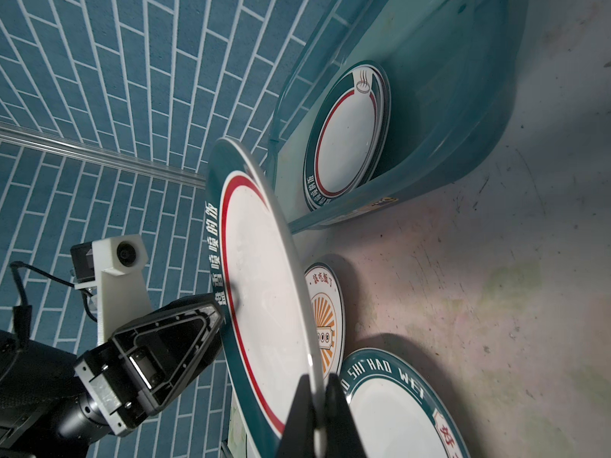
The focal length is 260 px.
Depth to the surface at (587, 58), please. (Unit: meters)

0.160 meters

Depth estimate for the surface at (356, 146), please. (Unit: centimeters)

33.7 centimeters

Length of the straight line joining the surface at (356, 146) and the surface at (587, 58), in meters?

0.208 meters

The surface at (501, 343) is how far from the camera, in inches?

6.8 inches

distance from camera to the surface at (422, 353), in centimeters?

22.6 centimeters

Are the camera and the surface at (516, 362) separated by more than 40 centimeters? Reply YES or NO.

NO

